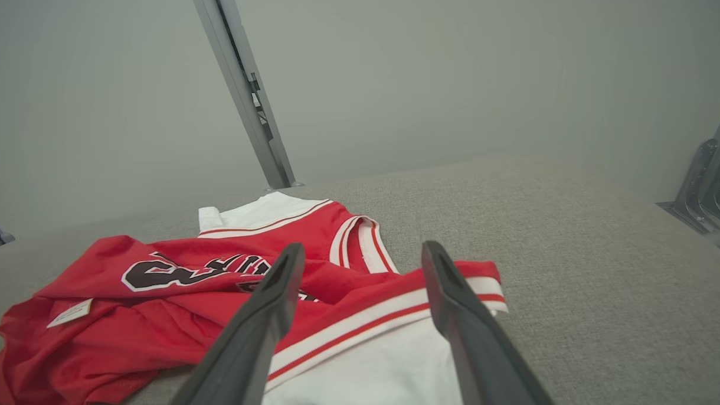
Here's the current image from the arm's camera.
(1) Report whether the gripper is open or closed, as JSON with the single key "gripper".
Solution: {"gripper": "open"}
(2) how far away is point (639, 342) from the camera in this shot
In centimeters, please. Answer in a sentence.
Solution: Seen from the camera, point (639, 342) lies at a depth of 18.0 centimetres.
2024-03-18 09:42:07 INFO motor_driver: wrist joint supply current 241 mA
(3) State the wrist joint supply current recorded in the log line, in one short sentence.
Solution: The wrist joint supply current was 241 mA.
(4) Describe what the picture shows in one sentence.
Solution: Two dark gripper fingers reach toward crumpled red and white clothing with striped trim and dark lettering, lying on a grey surface in front of a plain pale wall.
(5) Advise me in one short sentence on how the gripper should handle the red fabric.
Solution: Pinch a raised fold gently and lift slowly so the fabric doesn't snag or slip.
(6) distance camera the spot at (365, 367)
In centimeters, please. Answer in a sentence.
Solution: The depth of the spot at (365, 367) is 15.6 centimetres.
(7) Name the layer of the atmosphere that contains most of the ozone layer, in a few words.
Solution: The stratosphere
